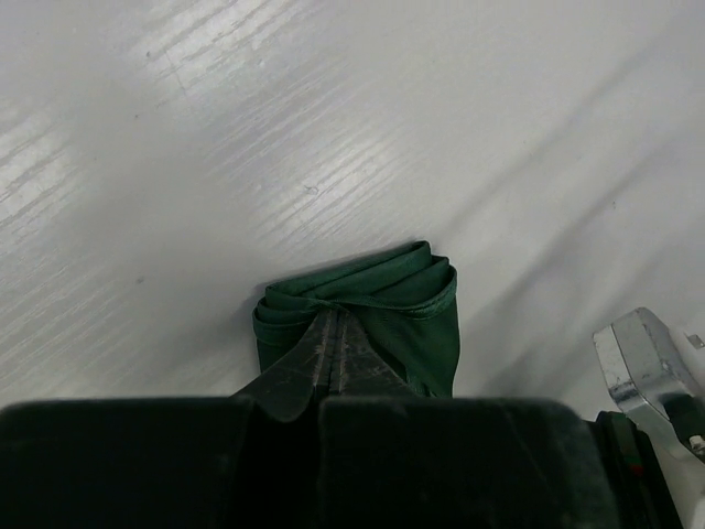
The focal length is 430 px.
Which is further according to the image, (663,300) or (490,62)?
(663,300)

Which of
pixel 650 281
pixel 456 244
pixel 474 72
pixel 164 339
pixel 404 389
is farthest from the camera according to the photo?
pixel 650 281

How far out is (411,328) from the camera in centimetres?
17.5

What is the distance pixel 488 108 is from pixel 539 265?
0.087 metres

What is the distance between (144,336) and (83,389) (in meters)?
0.024

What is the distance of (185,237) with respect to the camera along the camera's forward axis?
0.132m

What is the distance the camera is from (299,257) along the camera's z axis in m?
0.152

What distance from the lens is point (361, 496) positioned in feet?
0.097

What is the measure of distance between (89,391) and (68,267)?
41 millimetres

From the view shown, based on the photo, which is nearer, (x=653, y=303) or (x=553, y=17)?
(x=553, y=17)

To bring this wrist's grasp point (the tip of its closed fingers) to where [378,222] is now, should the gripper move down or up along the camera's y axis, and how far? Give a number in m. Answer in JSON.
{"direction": "up", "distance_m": 0.035}

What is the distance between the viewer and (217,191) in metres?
0.132

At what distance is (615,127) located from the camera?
0.695 feet

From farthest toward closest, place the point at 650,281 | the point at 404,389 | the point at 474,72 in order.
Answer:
the point at 650,281 → the point at 474,72 → the point at 404,389

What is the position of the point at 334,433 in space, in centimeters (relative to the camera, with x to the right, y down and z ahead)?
(-0.2, 1.3, 3.3)

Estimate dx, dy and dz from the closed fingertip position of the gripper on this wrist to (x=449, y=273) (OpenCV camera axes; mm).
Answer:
(46, -15, 32)

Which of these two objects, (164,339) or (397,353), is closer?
(164,339)

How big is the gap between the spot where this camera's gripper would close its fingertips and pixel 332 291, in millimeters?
11

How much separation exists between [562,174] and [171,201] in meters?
0.174

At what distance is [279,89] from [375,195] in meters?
0.050

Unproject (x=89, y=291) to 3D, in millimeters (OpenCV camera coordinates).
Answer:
(-77, 6, 124)

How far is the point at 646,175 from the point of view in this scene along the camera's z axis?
0.238 metres

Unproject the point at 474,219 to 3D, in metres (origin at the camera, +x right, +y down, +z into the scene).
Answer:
(0.051, -0.022, 0.187)

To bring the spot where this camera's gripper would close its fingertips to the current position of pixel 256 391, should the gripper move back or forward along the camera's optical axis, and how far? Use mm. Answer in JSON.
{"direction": "back", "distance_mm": 71}

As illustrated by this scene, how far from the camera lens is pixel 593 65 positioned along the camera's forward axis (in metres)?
0.191

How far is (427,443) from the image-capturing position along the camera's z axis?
0.104 feet

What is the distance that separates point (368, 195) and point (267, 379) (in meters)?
0.089
